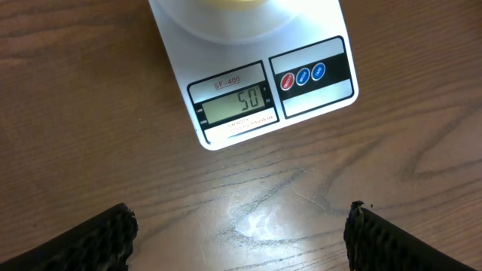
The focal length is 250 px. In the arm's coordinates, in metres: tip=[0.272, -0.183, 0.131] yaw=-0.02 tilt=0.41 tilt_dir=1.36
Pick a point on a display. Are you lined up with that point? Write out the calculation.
Display: pixel (245, 101)
Where the gripper would land: (229, 162)
Offset right in the picture ≈ 0.012 m
Offset up in the picture ≈ 0.056 m
Picture right, in the arm's axes = (cos(yaw), sin(yaw)) = (cos(-0.02), sin(-0.02)) = (1.000, -0.020)
Picture up, in the arm's axes = (-sin(yaw), cos(yaw)) = (0.020, 1.000)
Move = offset right × picture right + offset up × picture up = 0.012 × (1.000, -0.020) + 0.056 × (0.020, 1.000) = (0.013, 0.056) m
Target = tip + move = (0.272, -0.183) + (0.013, 0.056) = (0.285, -0.127) m
Length of the move = √(0.013² + 0.056²) = 0.057 m
Lined up (within 0.02 m)? 0.057 ≥ 0.02, so no
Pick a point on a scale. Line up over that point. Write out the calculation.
Scale: pixel (265, 72)
Where the gripper would land: (229, 162)
Offset right in the picture ≈ 0.029 m
Offset up in the picture ≈ 0.081 m
Picture right, in the arm's axes = (cos(yaw), sin(yaw)) = (cos(-0.02), sin(-0.02)) = (1.000, -0.020)
Picture up, in the arm's axes = (-sin(yaw), cos(yaw)) = (0.020, 1.000)
Move = offset right × picture right + offset up × picture up = 0.029 × (1.000, -0.020) + 0.081 × (0.020, 1.000) = (0.031, 0.080) m
Target = tip + move = (0.272, -0.183) + (0.031, 0.080) = (0.303, -0.103) m
Length of the move = √(0.031² + 0.080²) = 0.086 m
Already lined up (within 0.02 m)? 0.086 ≥ 0.02, so no
